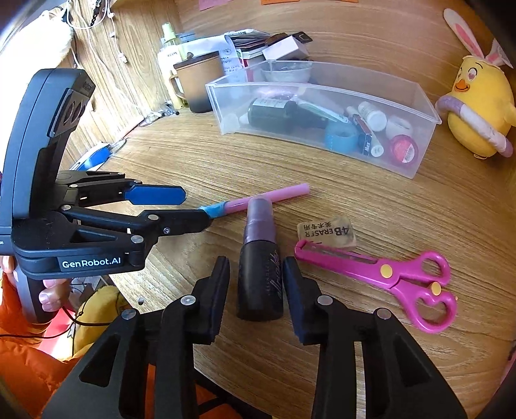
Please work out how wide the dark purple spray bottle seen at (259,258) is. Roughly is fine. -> 2 centimeters
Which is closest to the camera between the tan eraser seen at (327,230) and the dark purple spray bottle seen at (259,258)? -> the dark purple spray bottle
